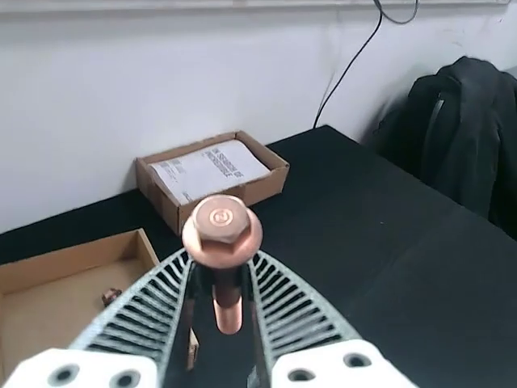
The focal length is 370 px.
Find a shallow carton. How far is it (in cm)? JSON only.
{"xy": [250, 187], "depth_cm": 53.8}
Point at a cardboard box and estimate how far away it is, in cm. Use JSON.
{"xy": [72, 256], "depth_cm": 37.6}
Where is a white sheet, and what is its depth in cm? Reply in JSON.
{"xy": [206, 170], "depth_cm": 53.4}
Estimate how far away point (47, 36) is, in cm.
34.9
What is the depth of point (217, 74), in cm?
52.3
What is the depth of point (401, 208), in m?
0.640
